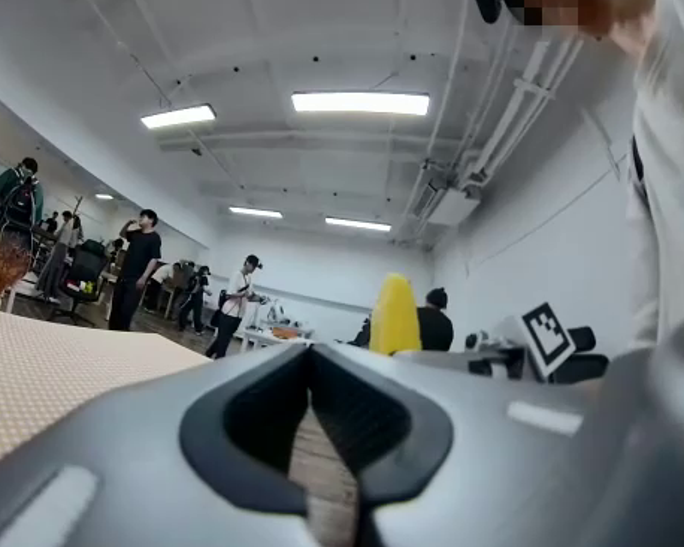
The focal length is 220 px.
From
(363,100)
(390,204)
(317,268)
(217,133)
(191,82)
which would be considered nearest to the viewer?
(363,100)

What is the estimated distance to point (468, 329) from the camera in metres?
3.248

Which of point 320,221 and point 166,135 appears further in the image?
point 320,221

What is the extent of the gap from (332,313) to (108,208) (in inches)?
285.03

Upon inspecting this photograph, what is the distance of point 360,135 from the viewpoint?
268.3 cm

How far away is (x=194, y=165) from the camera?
3.659 metres

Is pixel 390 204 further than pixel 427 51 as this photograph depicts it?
Yes

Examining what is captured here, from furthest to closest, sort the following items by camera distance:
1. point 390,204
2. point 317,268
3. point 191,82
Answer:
point 317,268 > point 390,204 > point 191,82

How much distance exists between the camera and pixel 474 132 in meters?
2.249

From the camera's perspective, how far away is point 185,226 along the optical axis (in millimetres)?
4354

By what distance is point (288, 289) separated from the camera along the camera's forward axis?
506.8 centimetres

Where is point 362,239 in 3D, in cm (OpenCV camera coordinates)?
(48.4, -78.2, 531.1)

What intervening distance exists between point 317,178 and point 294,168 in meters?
0.460

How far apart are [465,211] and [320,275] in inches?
126.49

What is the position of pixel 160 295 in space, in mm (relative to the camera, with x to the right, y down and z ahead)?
(-4218, 687, 4358)

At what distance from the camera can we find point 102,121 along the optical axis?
5.817 feet

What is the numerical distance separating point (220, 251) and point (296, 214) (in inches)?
83.90

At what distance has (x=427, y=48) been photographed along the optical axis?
1574mm

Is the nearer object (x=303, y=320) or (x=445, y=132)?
(x=445, y=132)

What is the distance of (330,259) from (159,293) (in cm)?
421.9

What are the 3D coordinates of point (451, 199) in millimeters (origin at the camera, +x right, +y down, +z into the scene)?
(1540, -964, 2924)

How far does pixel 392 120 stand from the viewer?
2388mm

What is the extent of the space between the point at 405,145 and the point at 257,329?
10.063 feet
